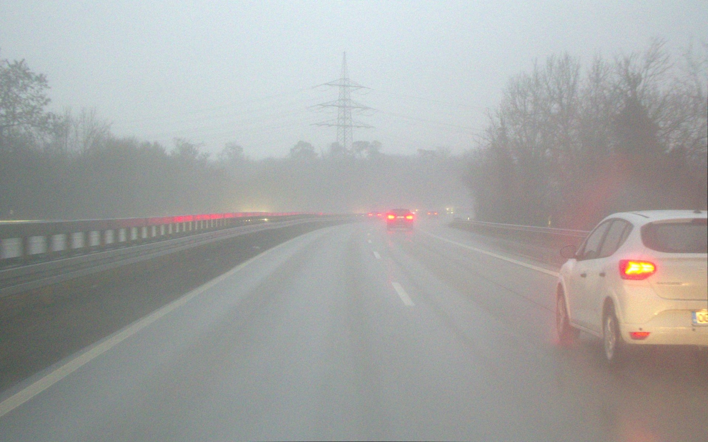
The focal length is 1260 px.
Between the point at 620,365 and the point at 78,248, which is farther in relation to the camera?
the point at 78,248

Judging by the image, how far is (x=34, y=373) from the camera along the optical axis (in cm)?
1112

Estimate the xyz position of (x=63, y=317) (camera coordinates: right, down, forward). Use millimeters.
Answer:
(-3608, 1259, 15820)

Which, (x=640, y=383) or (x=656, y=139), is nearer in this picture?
(x=640, y=383)

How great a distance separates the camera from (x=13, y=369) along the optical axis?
36.5 feet

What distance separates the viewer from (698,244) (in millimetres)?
10130

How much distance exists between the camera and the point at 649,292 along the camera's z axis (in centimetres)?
1042

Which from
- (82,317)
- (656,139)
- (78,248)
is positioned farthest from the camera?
(656,139)

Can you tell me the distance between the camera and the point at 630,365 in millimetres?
10182

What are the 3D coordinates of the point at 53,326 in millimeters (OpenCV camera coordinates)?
(-3501, 1289, 14828)

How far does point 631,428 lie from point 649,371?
1.66ft

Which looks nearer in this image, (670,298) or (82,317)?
(670,298)

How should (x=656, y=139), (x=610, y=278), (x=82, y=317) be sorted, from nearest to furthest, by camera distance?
(x=610, y=278) < (x=82, y=317) < (x=656, y=139)

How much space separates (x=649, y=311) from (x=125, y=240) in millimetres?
14813

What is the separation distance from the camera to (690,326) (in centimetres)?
1000

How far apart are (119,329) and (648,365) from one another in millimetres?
7100

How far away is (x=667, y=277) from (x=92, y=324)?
7942 mm

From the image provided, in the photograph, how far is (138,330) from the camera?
14975 millimetres

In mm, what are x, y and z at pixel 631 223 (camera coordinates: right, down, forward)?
(2290, 60, 10350)

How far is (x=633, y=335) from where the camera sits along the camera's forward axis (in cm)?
1087

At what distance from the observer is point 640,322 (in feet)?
34.0

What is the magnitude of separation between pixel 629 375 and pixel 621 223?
1230mm

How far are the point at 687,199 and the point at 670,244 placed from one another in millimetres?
448
